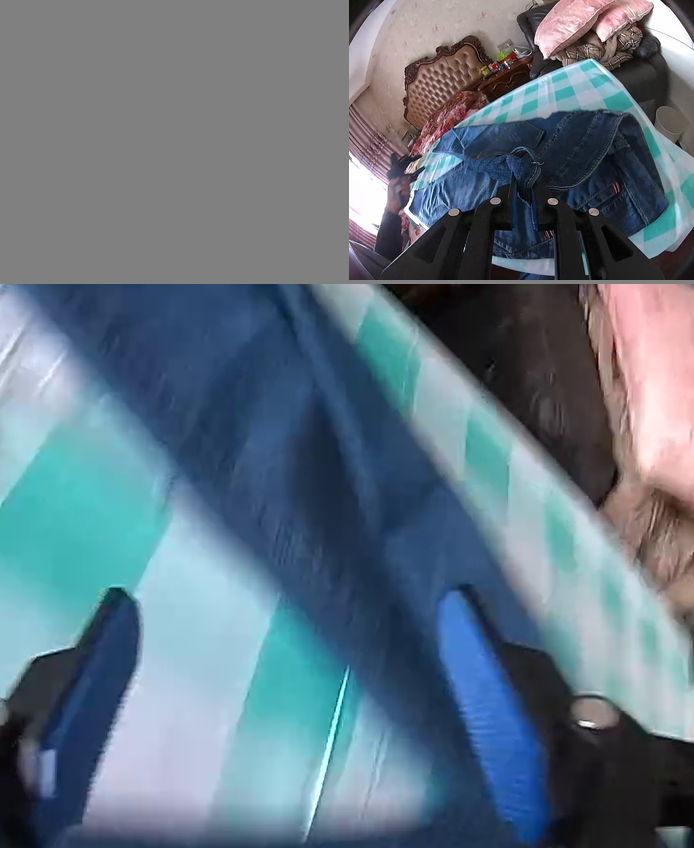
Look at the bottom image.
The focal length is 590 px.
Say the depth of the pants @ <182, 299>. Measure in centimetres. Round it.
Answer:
27 cm
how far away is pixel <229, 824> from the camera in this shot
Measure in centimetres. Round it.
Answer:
22 cm
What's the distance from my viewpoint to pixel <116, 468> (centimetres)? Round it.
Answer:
23 cm
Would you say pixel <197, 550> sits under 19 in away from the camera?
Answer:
yes
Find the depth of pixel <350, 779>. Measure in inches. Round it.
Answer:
11 in
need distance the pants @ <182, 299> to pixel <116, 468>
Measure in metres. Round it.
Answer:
0.10 m
